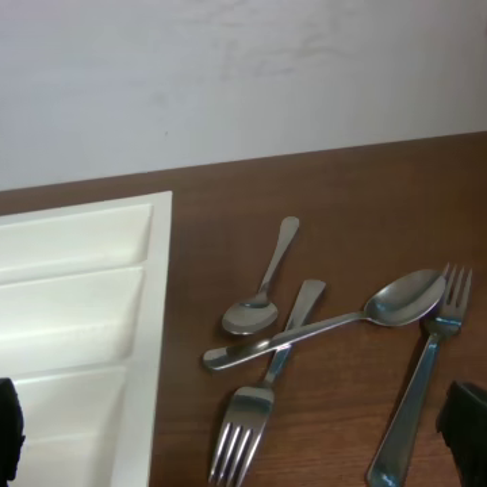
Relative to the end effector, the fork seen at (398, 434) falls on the right.
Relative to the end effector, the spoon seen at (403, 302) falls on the right.
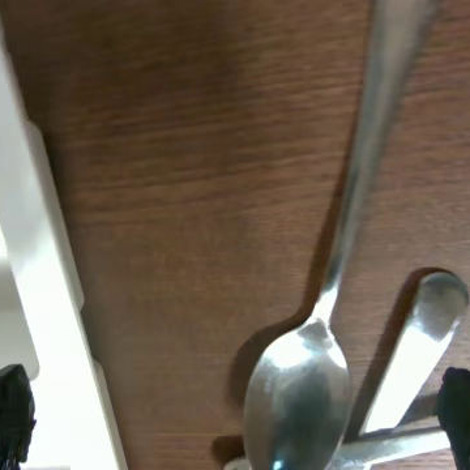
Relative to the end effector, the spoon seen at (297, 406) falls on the right.
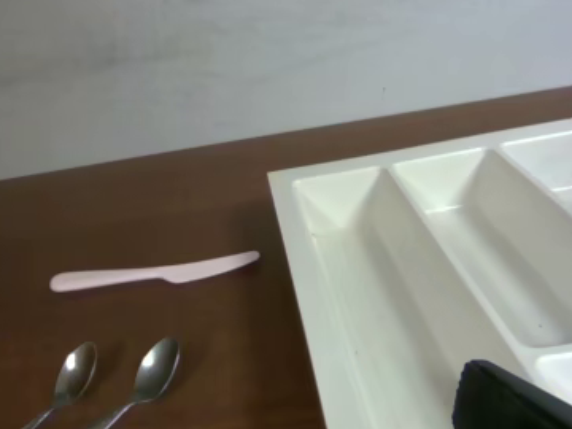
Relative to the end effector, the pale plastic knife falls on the left.
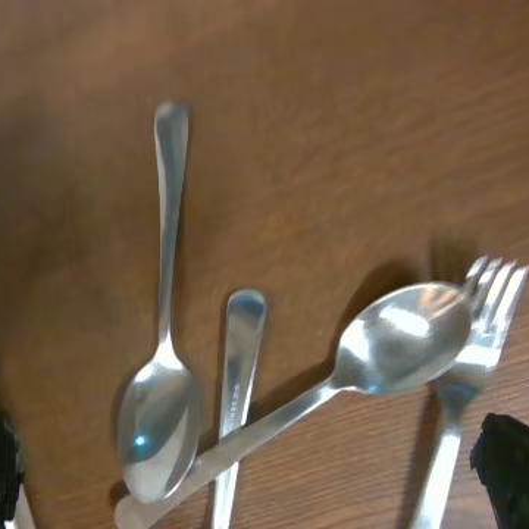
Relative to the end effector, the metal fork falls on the right.
